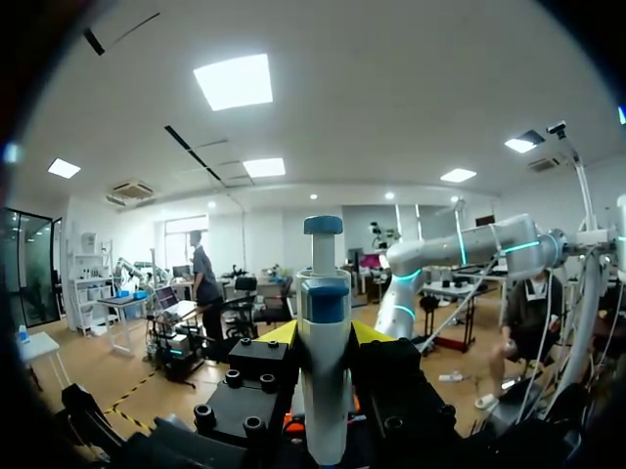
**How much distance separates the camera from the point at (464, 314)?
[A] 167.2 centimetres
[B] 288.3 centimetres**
[B]

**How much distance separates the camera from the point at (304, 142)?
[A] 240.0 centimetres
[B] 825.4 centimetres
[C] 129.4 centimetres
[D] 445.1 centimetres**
[A]

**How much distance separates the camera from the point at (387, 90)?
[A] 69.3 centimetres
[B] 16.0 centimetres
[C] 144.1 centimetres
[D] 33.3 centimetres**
[C]

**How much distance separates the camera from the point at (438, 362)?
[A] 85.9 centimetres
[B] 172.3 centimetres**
[B]

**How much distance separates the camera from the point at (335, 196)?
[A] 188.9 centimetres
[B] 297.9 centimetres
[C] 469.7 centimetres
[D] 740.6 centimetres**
[C]

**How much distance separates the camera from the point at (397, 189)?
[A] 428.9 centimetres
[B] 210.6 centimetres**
[A]

